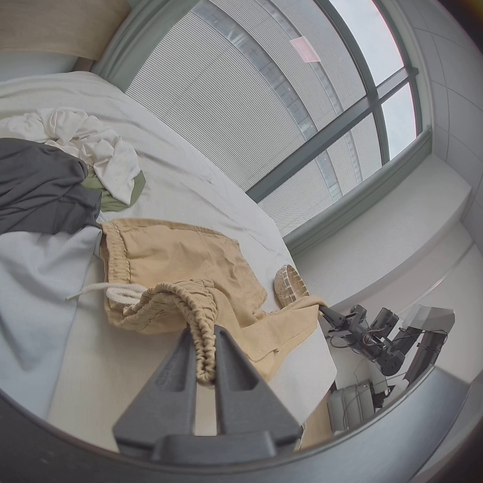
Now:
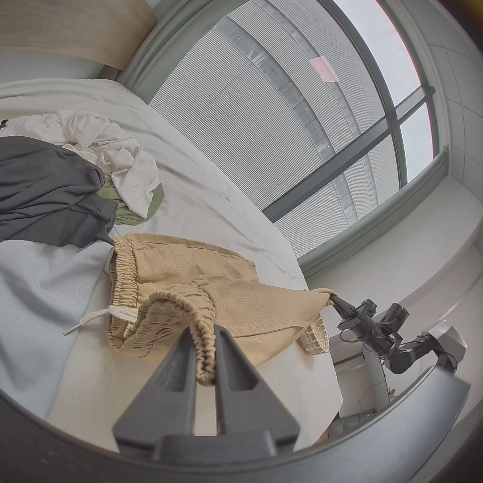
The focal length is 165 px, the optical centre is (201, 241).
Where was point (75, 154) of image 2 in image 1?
[58, 149]
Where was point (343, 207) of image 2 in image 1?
[328, 185]
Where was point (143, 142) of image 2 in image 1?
[122, 132]
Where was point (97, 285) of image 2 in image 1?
[89, 267]
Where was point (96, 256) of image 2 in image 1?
[86, 240]
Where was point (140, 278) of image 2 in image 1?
[130, 254]
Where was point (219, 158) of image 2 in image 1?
[200, 142]
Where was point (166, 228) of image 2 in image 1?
[149, 212]
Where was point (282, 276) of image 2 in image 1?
[267, 253]
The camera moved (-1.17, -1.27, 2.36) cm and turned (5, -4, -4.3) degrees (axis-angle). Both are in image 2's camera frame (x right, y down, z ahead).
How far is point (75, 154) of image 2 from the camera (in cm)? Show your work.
Same point in image 1: (58, 149)
Lens distortion: too large to triangulate
Estimated depth ≈ 20.1 cm
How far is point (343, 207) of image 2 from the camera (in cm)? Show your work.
Same point in image 1: (328, 185)
Lens distortion: too large to triangulate
Estimated depth ≈ 131.5 cm
